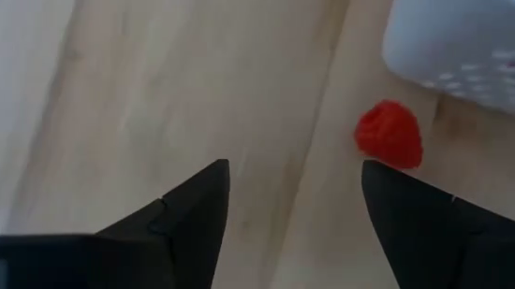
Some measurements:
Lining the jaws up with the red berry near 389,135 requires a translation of 3.6 centimetres to the right and 1.2 centimetres up.
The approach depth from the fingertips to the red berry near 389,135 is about 1.1 centimetres.
